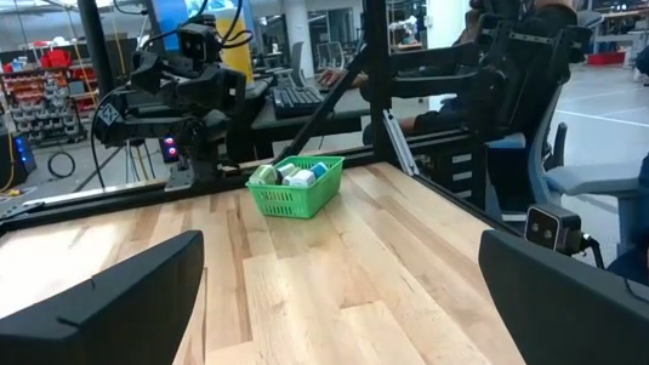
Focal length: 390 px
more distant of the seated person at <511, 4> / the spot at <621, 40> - the spot at <621, 40>
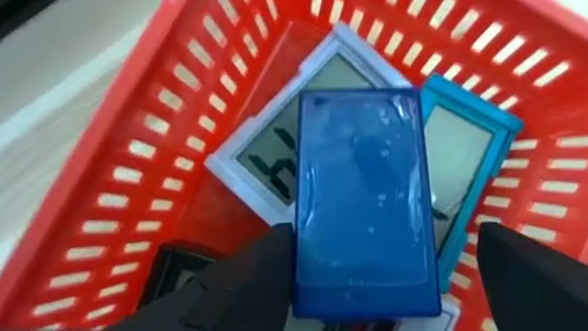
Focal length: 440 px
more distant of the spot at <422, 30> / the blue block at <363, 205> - the spot at <422, 30>
